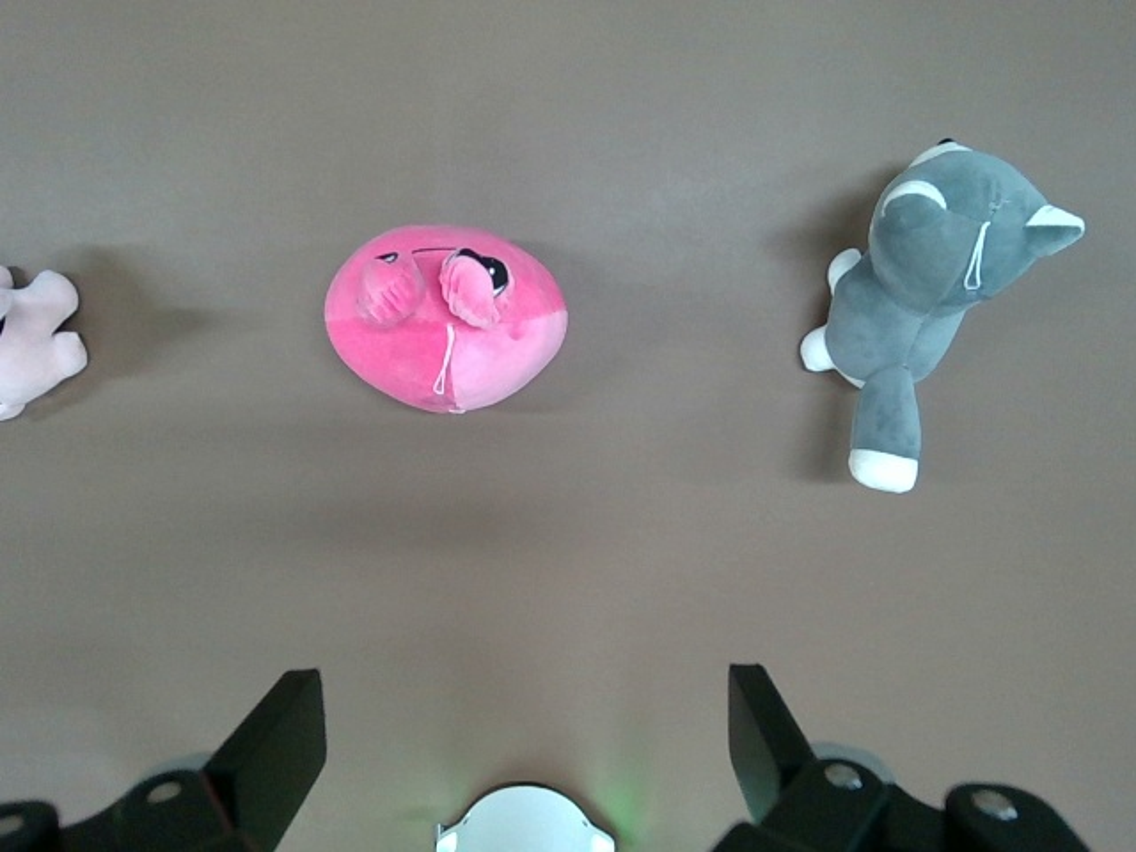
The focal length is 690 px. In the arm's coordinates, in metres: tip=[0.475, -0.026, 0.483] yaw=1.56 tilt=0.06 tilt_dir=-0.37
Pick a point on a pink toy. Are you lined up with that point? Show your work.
Pink toy: pixel (448, 318)
Going straight down, the gripper lands at: (567, 402)
Gap right in the picture ~ -0.080 m
Gap up in the picture ~ 0.080 m
Picture right, in the arm's axes = (cos(yaw), sin(yaw)) = (cos(1.56), sin(1.56)) = (0.011, 1.000)
Picture up, in the arm's axes = (-sin(yaw), cos(yaw)) = (-1.000, 0.011)
Move = gap right * picture right + gap up * picture up = -0.080 * (0.011, 1.000) + 0.080 * (-1.000, 0.011) = (-0.081, -0.079) m
Target = tip + move = (0.475, -0.026) + (-0.081, -0.079) = (0.394, -0.105) m
Length of the move = sqrt((-0.081)**2 + (-0.079)**2) = 0.113 m
Lined up (within 0.02 m)? 0.113 >= 0.02, so no
